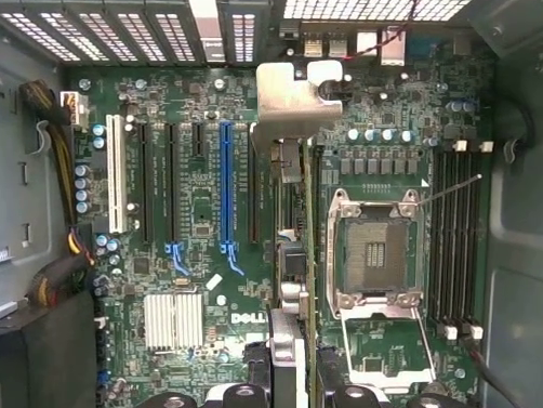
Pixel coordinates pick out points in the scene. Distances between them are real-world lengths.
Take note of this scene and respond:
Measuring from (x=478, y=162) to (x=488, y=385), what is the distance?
0.587ft

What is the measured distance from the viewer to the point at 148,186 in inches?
12.64

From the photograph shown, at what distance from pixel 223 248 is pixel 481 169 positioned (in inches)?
8.27

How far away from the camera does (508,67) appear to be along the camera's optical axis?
31.9 cm

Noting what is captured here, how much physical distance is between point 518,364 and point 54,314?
12.32 inches

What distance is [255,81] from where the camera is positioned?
0.33 m

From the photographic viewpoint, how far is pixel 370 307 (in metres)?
0.33

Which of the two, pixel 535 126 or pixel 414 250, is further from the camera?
pixel 414 250

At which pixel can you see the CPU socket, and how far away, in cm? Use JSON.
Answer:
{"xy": [375, 247], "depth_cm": 33.2}

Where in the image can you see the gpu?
(292, 97)

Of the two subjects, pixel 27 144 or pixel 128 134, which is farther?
pixel 128 134

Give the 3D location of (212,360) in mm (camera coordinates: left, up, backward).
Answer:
(47, -124, -328)

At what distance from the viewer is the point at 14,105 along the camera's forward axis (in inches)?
10.03

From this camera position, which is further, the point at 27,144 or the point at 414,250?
the point at 414,250

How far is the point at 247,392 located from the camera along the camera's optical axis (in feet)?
0.34

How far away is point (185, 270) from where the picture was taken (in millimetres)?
325

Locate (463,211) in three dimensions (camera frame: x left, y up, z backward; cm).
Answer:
(-15.0, -0.6, -33.5)

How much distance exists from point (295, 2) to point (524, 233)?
0.721 feet

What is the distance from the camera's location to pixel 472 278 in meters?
0.34
